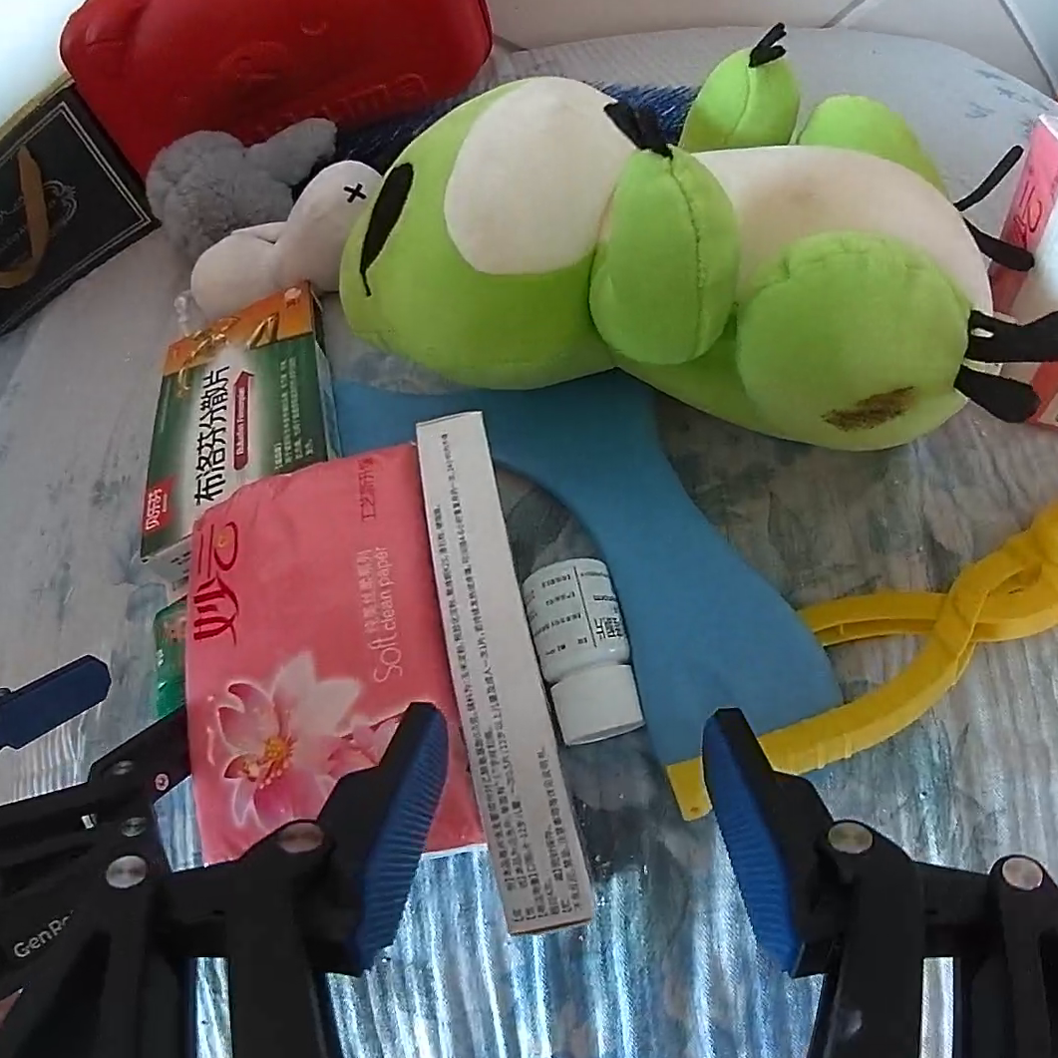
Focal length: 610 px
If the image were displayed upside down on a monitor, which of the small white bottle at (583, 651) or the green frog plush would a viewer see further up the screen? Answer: the small white bottle
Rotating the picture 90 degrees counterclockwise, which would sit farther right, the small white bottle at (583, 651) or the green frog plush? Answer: the small white bottle
